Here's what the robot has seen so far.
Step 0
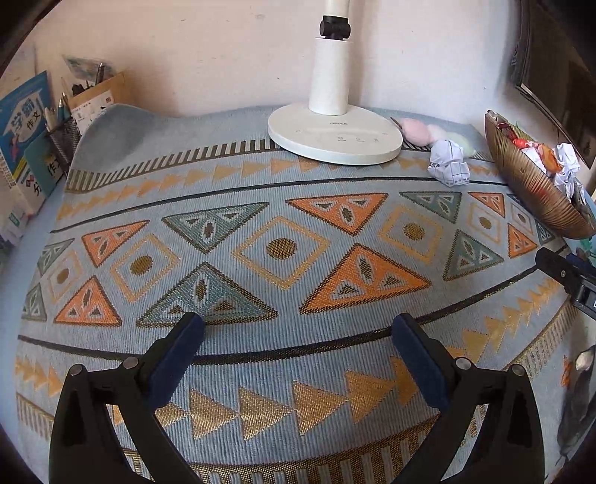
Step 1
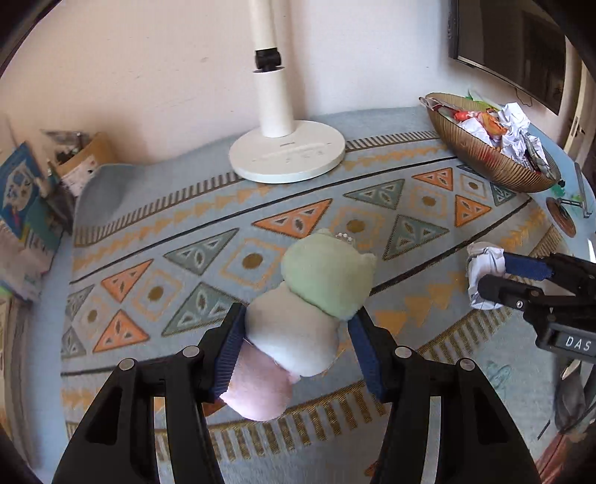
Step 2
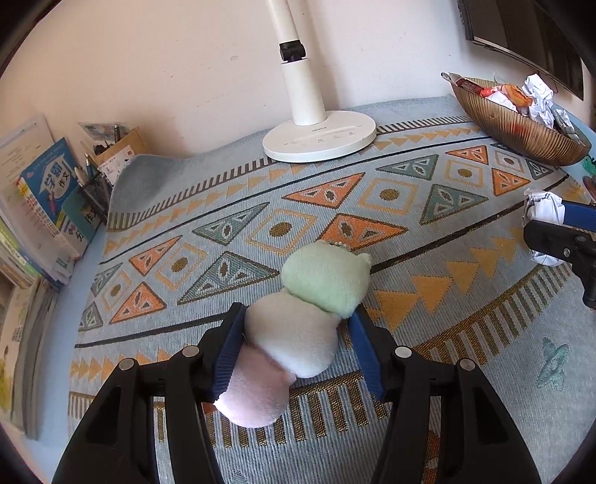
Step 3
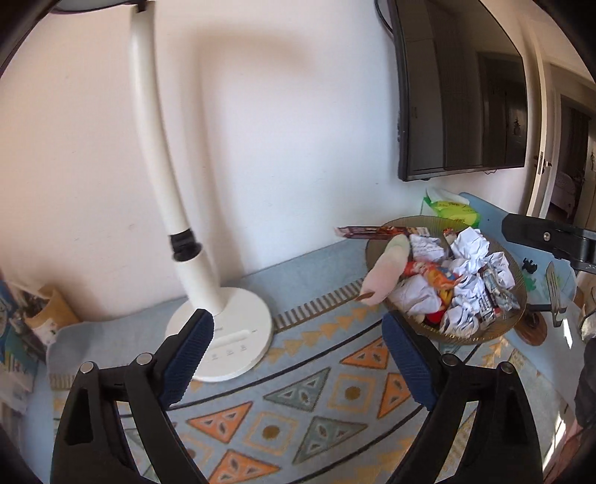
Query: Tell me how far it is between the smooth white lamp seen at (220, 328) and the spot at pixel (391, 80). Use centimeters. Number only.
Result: 50.8
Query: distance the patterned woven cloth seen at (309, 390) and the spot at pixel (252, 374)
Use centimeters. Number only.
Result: 7.1
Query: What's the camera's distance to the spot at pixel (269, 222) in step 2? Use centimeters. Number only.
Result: 19.9
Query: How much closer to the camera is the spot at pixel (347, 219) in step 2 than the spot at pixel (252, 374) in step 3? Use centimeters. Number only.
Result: 6.5
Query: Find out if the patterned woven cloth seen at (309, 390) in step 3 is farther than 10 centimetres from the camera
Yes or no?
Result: yes
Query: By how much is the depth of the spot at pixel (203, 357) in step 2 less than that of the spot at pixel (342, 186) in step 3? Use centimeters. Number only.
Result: 31.6
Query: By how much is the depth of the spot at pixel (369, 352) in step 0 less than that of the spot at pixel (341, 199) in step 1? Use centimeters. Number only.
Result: 13.0
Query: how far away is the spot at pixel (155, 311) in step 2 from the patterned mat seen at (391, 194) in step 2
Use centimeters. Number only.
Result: 22.8
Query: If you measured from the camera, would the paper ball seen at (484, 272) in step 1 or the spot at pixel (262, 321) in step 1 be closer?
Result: spot at pixel (262, 321) in step 1
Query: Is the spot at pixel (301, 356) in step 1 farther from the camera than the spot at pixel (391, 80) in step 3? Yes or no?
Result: no
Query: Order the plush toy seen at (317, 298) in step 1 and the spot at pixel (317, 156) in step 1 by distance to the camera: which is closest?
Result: plush toy seen at (317, 298) in step 1
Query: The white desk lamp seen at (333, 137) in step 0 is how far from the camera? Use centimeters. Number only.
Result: 20.5
